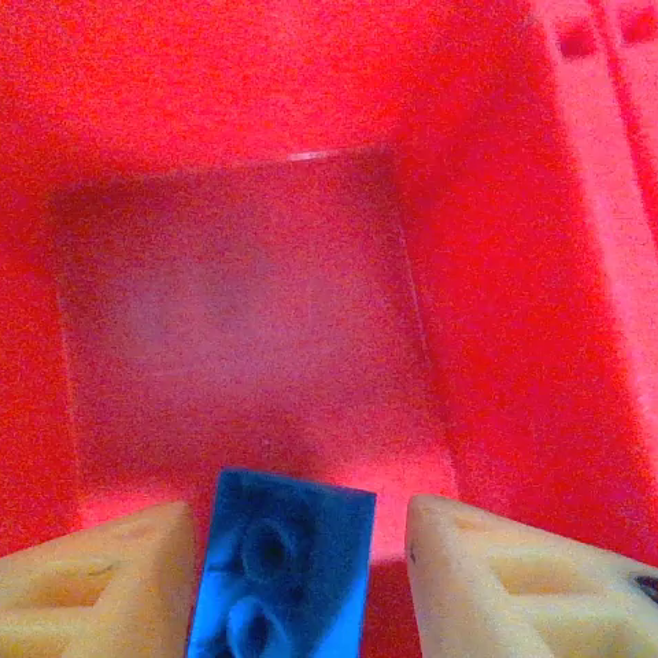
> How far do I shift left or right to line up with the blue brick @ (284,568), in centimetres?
left 0.3
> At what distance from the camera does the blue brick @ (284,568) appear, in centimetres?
9.9
